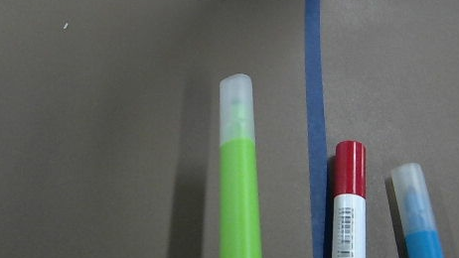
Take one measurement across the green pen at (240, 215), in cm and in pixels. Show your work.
True span ≈ 1.5 cm
Edge pixels: (221, 217), (258, 215)
Span in pixels = √((258 - 221)² + (217 - 215)²) = 37 px
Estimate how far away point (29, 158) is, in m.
0.247
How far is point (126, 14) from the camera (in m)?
0.306
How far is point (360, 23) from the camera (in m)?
0.302
